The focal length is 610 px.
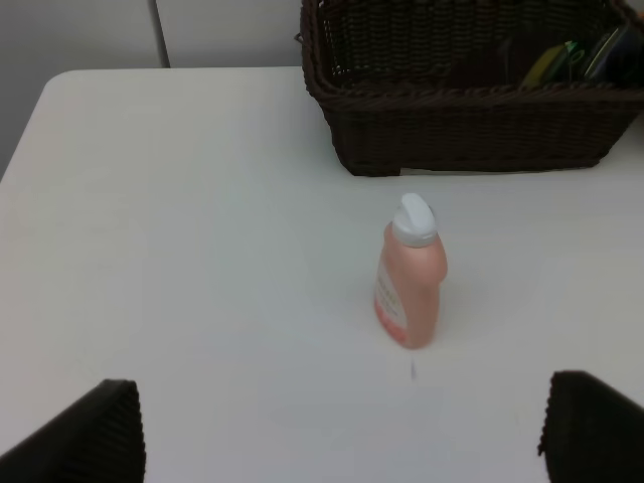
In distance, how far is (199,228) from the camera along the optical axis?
20.01 inches

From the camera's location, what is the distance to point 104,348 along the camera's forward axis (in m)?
0.43

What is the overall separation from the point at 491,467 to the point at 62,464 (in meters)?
0.33

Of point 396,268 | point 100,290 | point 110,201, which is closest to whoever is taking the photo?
point 396,268

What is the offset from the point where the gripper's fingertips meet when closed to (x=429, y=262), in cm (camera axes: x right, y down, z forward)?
(5.7, -2.0, 23.9)

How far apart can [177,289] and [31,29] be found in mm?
390

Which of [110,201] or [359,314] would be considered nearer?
[359,314]

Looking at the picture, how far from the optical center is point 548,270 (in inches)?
18.93

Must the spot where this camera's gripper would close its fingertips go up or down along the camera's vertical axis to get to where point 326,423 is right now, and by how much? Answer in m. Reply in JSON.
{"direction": "down", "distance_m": 0.084}

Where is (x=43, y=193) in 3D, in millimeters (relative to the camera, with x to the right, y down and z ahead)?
(-247, -45, 535)

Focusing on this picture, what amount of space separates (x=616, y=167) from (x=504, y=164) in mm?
111

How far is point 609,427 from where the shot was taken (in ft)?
0.32

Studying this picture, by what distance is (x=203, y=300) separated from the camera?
0.46 m

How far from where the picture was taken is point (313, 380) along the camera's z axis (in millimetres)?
414

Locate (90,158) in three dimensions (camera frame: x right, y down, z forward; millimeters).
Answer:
(-219, -81, 567)

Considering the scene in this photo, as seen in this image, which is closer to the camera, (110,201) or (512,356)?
(512,356)

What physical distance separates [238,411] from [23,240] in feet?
0.79

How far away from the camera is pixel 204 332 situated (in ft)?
1.44

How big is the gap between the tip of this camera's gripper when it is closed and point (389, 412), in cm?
28.8

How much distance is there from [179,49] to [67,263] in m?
0.31

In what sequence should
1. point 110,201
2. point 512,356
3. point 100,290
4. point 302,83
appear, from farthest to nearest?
point 302,83, point 110,201, point 100,290, point 512,356

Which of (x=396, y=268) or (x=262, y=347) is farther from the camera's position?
(x=262, y=347)

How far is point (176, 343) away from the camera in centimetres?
43.3

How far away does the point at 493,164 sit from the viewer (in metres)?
0.54

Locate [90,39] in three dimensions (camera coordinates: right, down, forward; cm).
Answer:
(-26.0, -22.5, 67.4)

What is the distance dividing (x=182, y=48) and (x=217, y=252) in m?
0.30

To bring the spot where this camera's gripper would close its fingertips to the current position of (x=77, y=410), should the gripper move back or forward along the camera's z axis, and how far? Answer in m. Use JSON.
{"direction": "back", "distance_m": 0.020}
